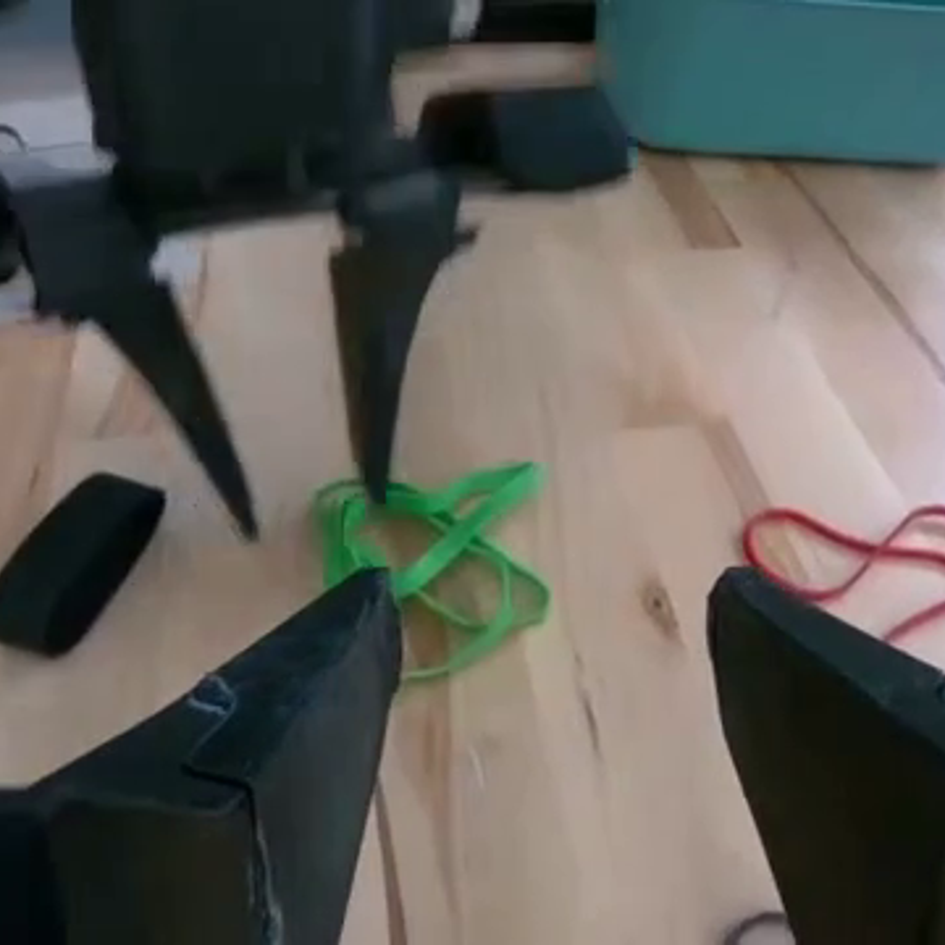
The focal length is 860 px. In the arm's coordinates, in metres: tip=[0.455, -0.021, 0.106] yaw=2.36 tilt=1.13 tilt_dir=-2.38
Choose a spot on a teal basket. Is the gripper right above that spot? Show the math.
Teal basket: pixel (843, 80)
Spot straight below the gripper: (511, 895)
Gap right in the image ≈ 0.147 m
Gap up in the image ≈ 0.313 m
Image right, in the arm's axes = (cos(yaw), sin(yaw)) = (cos(2.36), sin(2.36)) = (-0.710, 0.704)
Image up, in the arm's axes = (-sin(yaw), cos(yaw)) = (-0.704, -0.710)
Move = gap right × image right + gap up × image up = 0.147 × (-0.710, 0.704) + 0.313 × (-0.704, -0.710) = (-0.325, -0.119) m
Target = tip + move = (0.455, -0.021) + (-0.325, -0.119) = (0.130, -0.140) m
Distance to move = √((-0.325)² + (-0.119)²) = 0.346 m
Lined up (within 0.02 m)? 0.346 ≥ 0.02, so no
